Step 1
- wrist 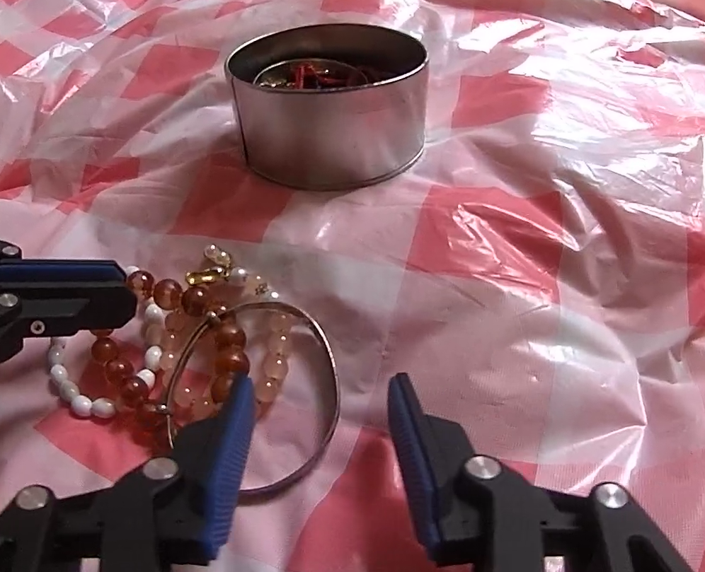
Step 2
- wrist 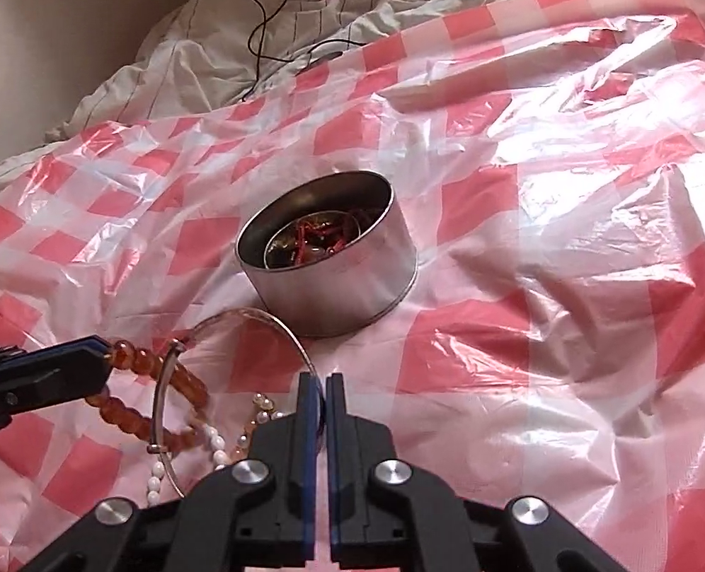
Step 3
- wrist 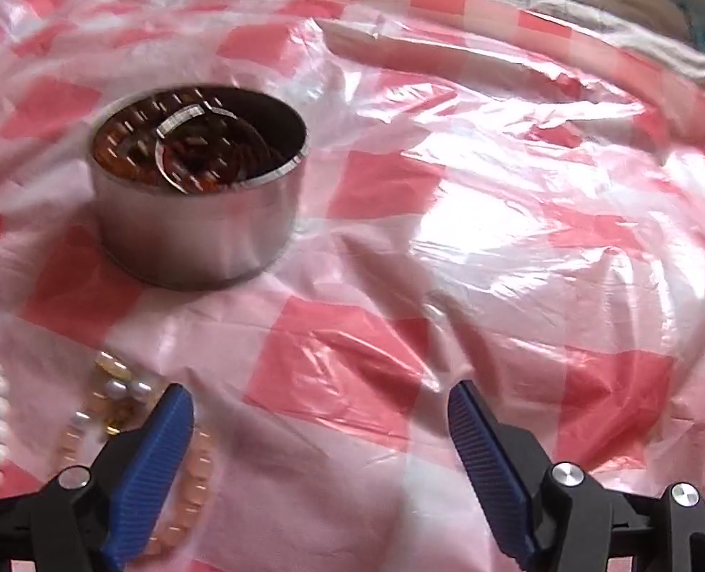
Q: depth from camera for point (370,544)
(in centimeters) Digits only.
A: 11.8
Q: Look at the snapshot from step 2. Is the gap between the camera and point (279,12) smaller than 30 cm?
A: no
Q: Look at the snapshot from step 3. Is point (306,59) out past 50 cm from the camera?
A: no
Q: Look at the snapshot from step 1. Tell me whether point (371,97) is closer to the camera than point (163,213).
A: yes
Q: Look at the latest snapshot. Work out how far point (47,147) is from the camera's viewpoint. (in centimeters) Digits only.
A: 19.9
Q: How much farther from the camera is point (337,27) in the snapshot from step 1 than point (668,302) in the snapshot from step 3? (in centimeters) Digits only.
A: 5.1
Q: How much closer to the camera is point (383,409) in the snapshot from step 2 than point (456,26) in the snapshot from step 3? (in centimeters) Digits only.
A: 18.9
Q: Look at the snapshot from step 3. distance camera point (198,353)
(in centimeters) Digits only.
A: 14.4
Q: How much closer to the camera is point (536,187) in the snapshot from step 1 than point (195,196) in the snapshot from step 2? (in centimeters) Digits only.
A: 25.6
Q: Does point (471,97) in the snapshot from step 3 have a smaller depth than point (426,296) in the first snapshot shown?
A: no
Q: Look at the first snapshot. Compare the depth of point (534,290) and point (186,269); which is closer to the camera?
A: point (534,290)
